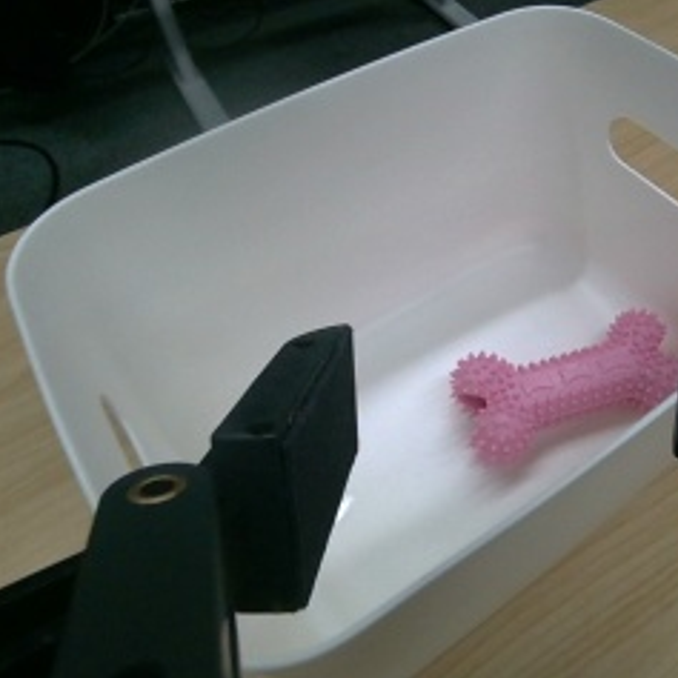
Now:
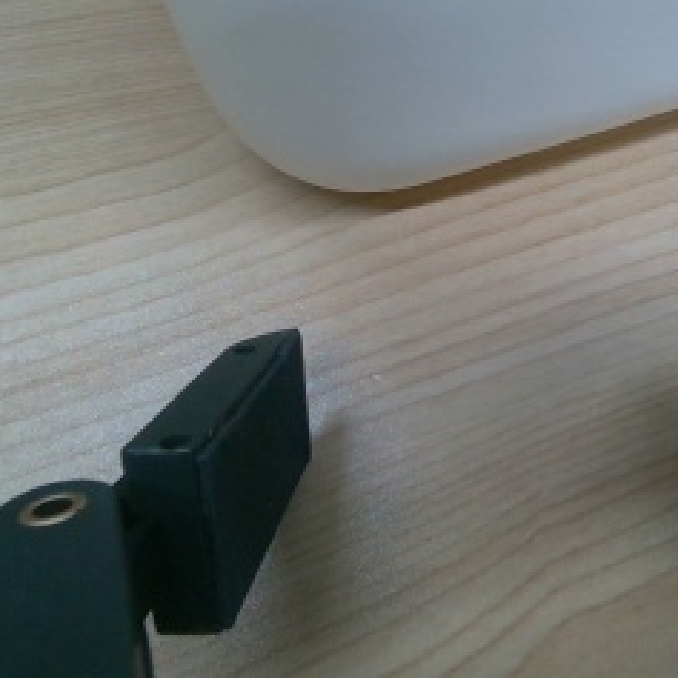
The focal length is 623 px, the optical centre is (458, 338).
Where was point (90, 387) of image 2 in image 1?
out of view
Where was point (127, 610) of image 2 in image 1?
on the gripper
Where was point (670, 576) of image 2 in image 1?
out of view
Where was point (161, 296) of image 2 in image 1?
out of view
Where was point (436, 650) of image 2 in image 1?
out of view
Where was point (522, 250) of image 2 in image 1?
out of view
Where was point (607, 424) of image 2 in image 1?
out of view
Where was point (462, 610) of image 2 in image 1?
out of view
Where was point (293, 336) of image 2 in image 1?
on the gripper
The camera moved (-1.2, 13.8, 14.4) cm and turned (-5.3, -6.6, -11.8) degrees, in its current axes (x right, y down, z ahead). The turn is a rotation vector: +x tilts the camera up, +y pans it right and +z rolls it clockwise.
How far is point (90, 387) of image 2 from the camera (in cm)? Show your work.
Match in image 1: out of view, so can't triangulate
Depth: about 11.2 cm
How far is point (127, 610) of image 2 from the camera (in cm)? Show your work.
Match in image 1: it moves with the camera, so can't triangulate
Depth: about 4.7 cm
